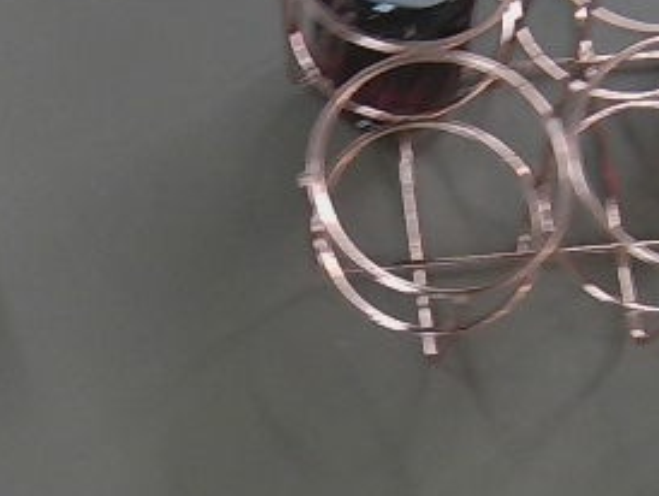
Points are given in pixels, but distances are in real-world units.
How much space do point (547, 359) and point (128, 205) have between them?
7.36 inches

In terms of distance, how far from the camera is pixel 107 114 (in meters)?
0.490

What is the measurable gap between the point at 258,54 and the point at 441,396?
171 millimetres

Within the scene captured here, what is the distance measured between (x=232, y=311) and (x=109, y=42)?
0.441 feet

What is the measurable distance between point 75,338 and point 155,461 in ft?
0.198

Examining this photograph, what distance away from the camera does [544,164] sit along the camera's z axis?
1.602ft

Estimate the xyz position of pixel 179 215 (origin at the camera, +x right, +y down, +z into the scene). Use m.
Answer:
(-0.063, -0.013, 0.476)

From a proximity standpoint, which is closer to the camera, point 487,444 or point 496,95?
point 487,444

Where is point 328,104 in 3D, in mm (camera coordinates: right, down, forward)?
(0, -57, 452)

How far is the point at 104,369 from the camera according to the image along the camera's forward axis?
452mm

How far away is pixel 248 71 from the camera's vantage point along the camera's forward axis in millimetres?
499

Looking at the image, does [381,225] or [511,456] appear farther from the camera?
[381,225]

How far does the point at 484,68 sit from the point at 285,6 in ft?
0.297

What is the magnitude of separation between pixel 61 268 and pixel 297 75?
0.132m

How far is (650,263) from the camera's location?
475 mm

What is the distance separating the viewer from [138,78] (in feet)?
1.627

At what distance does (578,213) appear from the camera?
0.483 m

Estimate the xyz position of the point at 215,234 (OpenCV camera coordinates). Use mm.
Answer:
(-48, -5, 473)

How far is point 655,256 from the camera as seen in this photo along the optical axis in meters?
0.470

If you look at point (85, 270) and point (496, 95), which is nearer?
point (85, 270)

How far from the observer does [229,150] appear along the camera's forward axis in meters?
0.487
